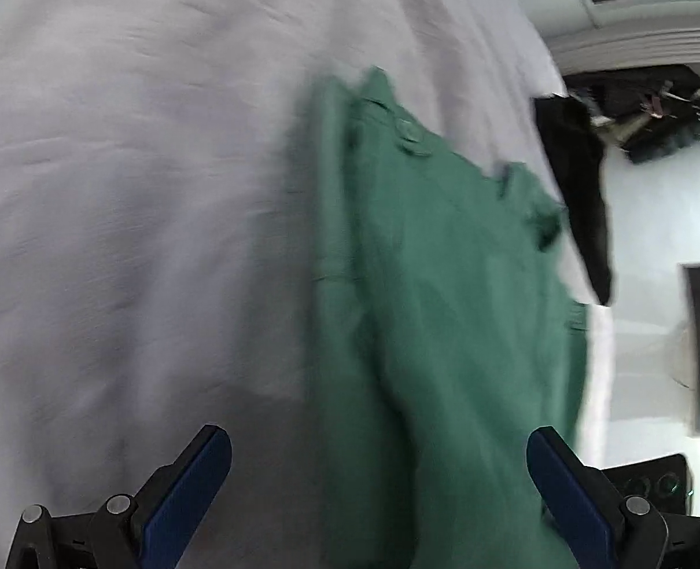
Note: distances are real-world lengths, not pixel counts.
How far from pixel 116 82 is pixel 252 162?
3.30 inches

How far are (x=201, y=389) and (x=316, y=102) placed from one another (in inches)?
6.85

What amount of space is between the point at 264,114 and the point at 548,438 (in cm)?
19.8

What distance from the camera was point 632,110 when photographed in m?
1.26

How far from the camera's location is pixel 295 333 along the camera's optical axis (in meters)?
0.17

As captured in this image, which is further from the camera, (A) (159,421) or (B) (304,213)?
(B) (304,213)

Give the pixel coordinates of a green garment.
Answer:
(433,336)

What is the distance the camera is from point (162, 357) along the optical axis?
0.13 meters

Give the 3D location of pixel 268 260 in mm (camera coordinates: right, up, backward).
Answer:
(-39, 12, -170)

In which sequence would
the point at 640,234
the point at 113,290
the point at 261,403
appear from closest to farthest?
the point at 113,290 → the point at 261,403 → the point at 640,234

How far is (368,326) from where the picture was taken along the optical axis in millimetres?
176

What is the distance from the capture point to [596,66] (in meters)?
1.35

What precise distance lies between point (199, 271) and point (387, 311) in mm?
91

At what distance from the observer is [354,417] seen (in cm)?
16.3

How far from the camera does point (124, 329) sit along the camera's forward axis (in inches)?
4.62

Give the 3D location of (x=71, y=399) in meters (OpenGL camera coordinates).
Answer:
(-0.104, -0.038, -0.097)

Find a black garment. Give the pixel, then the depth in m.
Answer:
(577, 191), 0.538 m

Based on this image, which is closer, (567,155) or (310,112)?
(310,112)

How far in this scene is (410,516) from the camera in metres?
0.15
